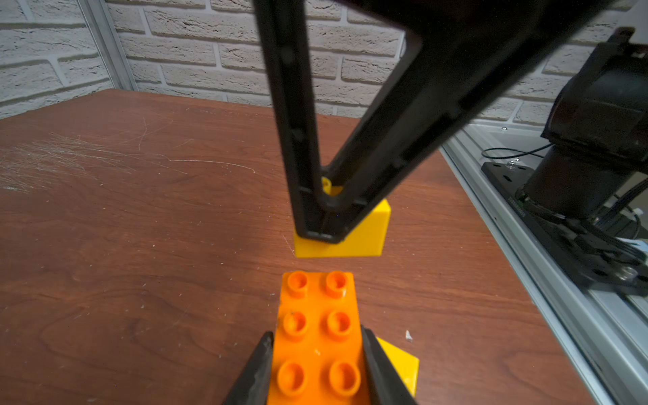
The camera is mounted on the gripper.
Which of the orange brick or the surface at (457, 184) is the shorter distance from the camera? the orange brick
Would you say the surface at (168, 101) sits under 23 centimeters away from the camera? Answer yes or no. no
